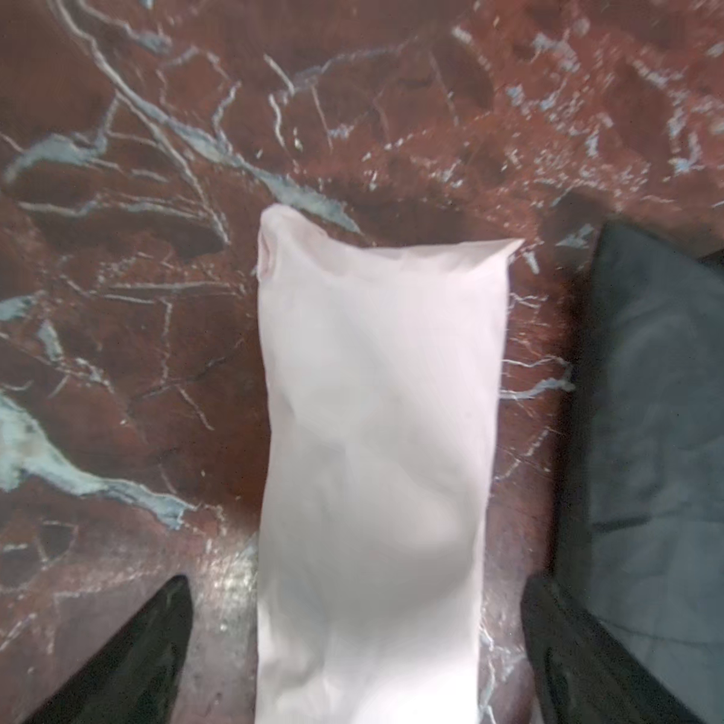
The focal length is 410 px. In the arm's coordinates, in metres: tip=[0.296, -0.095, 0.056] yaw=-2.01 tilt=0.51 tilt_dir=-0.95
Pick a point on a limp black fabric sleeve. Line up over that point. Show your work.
Limp black fabric sleeve: pixel (655, 531)
Going straight down, the gripper lands at: (353, 578)
Offset right in the picture ≈ 0.101 m
Offset up in the picture ≈ -0.002 m
Picture right, in the arm's axes = (cos(yaw), sin(yaw)) = (cos(-2.01), sin(-2.01)) = (-0.425, -0.905)
Picture up, in the arm's axes = (-sin(yaw), cos(yaw)) = (0.905, -0.425)
Move = offset right * picture right + offset up * picture up = 0.101 * (-0.425, -0.905) + (-0.002) * (0.905, -0.425) = (-0.045, -0.091) m
Goal = tip + move = (0.296, -0.095) + (-0.045, -0.091) = (0.251, -0.186) m
Length of the move = sqrt((-0.045)^2 + (-0.091)^2) = 0.102 m
Lined up already (within 0.02 m)? 0.102 >= 0.02, so no
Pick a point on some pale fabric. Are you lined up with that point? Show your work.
Pale fabric: pixel (381, 325)
Going straight down, the gripper lands at: (353, 578)
Offset right in the picture ≈ 0.007 m
Offset up in the picture ≈ 0.058 m
Picture right, in the arm's axes = (cos(yaw), sin(yaw)) = (cos(-2.01), sin(-2.01)) = (-0.425, -0.905)
Picture up, in the arm's axes = (-sin(yaw), cos(yaw)) = (0.905, -0.425)
Move = offset right * picture right + offset up * picture up = 0.007 * (-0.425, -0.905) + 0.058 * (0.905, -0.425) = (0.050, -0.031) m
Goal = tip + move = (0.296, -0.095) + (0.050, -0.031) = (0.346, -0.126) m
Length of the move = sqrt(0.050^2 + (-0.031)^2) = 0.059 m
Lined up (within 0.02 m)? 0.059 >= 0.02, so no
